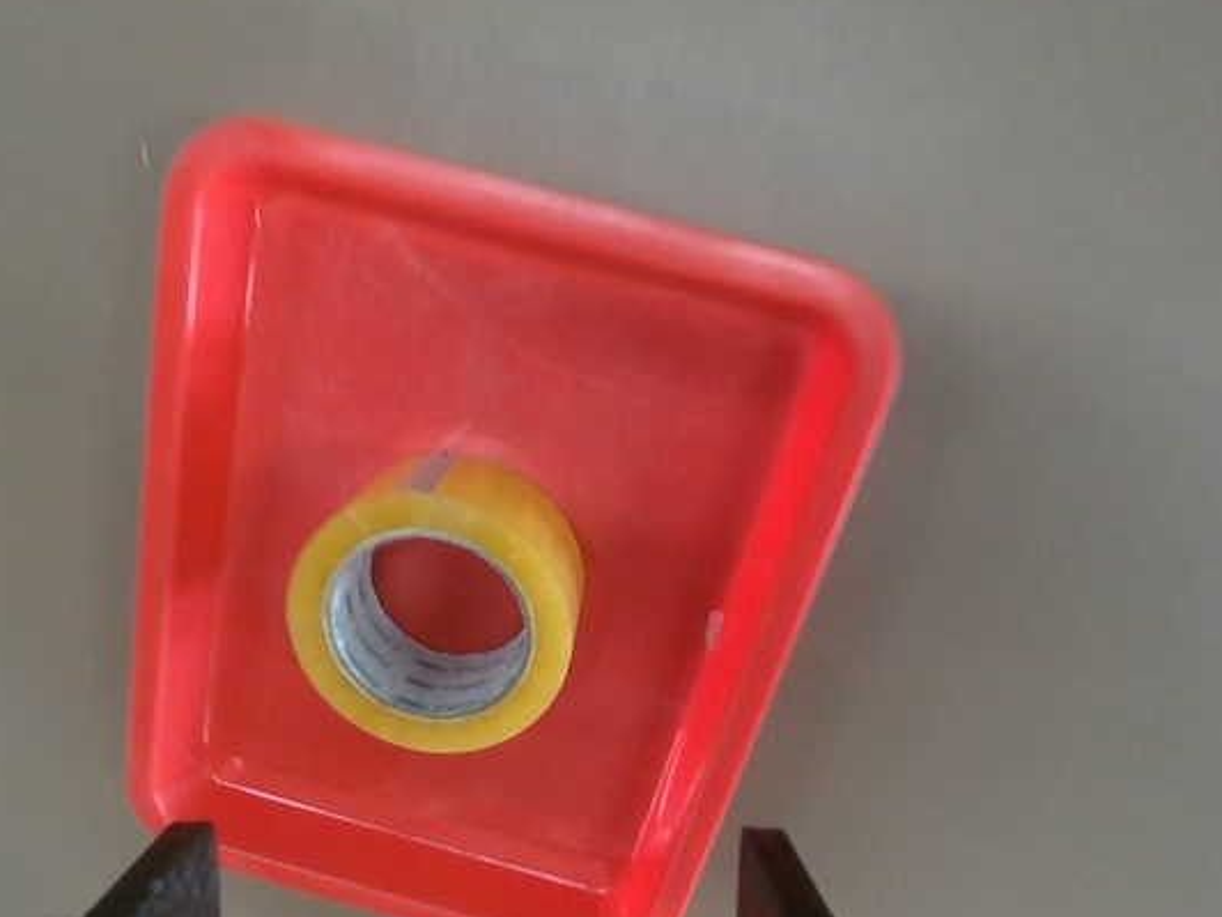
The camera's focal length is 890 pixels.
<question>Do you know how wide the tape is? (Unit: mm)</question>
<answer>120 millimetres, roughly.</answer>
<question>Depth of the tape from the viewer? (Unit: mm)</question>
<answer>The depth is 368 millimetres.</answer>
